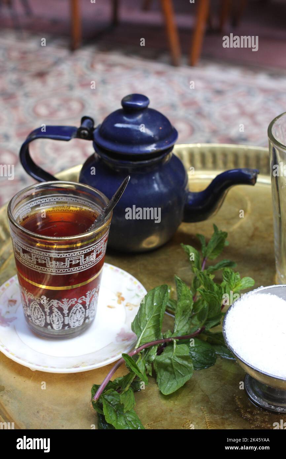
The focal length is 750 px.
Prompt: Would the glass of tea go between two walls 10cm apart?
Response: yes

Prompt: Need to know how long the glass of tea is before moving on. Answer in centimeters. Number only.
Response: 10.6

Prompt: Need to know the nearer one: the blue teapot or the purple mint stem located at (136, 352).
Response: purple mint stem

